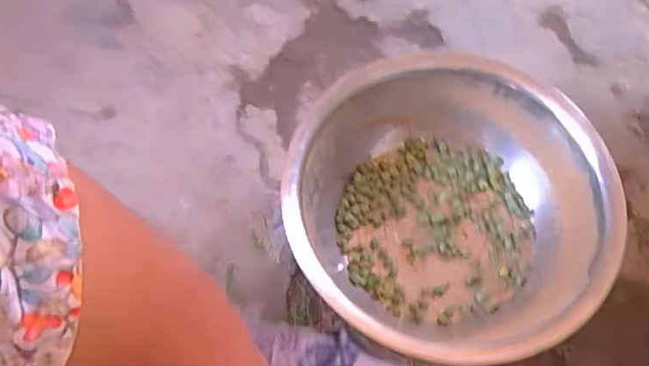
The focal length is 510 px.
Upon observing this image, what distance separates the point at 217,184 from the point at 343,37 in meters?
0.384

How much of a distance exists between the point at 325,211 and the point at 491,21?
0.512m

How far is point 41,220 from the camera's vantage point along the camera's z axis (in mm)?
187

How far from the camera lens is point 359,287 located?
773 mm

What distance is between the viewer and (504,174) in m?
0.833

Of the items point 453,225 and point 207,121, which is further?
point 207,121

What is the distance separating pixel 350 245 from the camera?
0.795m

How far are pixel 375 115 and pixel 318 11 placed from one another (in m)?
0.320

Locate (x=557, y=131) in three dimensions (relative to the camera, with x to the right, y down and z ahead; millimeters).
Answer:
(353, -77, 753)

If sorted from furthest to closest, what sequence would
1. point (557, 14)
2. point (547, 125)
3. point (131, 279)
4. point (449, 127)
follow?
point (557, 14)
point (449, 127)
point (547, 125)
point (131, 279)

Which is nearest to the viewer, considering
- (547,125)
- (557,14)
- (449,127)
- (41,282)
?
(41,282)

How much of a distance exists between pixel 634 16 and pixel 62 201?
1091 mm

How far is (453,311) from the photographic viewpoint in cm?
75.5

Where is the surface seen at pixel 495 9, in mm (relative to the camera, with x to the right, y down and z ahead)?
(336, -340, 988)

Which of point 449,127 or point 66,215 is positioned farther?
point 449,127

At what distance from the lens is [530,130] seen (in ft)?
2.552

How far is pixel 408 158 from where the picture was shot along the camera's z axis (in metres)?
0.856

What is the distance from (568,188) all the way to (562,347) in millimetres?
237

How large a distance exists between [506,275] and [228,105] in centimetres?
54.3

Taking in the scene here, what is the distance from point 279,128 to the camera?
877 millimetres

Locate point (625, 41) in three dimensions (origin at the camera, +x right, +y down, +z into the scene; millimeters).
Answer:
(578, -273, 948)

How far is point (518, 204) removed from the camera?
2.649ft

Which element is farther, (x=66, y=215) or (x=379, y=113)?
(x=379, y=113)
